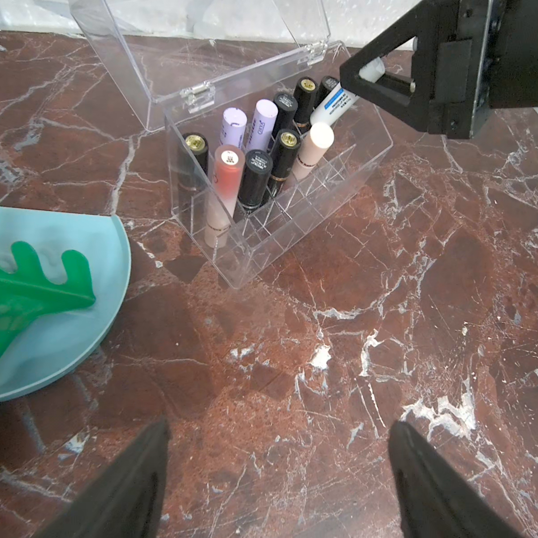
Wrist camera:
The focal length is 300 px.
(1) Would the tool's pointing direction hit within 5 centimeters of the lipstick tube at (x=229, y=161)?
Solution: No.
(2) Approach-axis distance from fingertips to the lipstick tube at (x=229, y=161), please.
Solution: The lipstick tube at (x=229, y=161) is 13 centimeters ahead.
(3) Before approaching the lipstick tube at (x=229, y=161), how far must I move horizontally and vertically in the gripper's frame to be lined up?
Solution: The gripper should go 3 centimeters to the left and 6 centimeters up.
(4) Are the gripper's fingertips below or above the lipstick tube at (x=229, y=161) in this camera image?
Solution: The gripper's fingertips appear below the lipstick tube at (x=229, y=161) in the camera image.
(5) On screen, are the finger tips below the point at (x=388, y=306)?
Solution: Yes.
